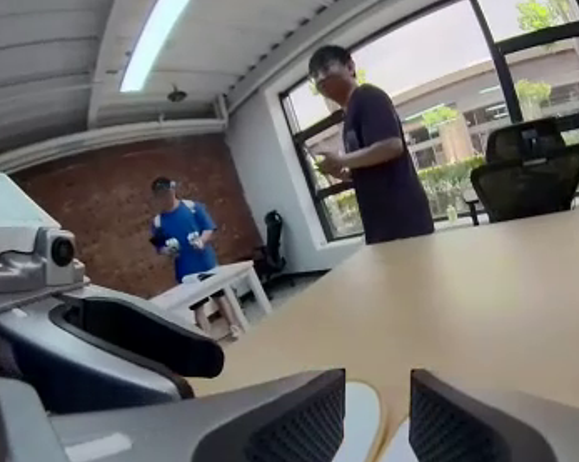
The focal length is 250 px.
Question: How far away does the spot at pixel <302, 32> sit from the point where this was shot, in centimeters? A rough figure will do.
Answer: Around 235 centimeters.

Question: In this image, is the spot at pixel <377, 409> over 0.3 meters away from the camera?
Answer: nope

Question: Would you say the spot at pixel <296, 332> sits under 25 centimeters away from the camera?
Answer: nope

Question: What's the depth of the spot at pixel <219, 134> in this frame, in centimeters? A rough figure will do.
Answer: Approximately 389 centimeters.

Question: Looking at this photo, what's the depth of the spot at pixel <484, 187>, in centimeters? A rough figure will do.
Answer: Roughly 80 centimeters from the viewpoint.

